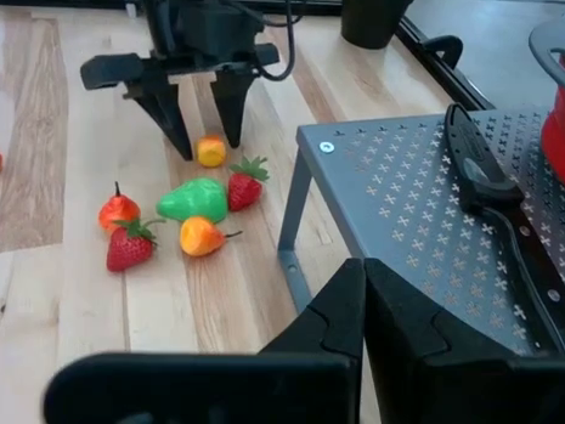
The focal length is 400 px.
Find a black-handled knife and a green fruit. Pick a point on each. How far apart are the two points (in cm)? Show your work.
Black-handled knife: pixel (491, 198), depth: about 21.9 cm
Green fruit: pixel (197, 198), depth: about 34.4 cm
Gap in the image plane: about 20.4 cm
Depth gap = 34.4 - 21.9 = 12.5 cm
Total distance = sqrt(gap in the image plane^2 + depth gap^2) = sqrt(20.4^2 + 12.5^2) = 23.9 cm
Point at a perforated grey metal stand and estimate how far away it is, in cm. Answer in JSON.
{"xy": [376, 162], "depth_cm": 24.0}
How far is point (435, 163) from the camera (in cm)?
25.1
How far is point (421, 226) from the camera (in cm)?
21.3
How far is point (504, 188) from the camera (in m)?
0.224
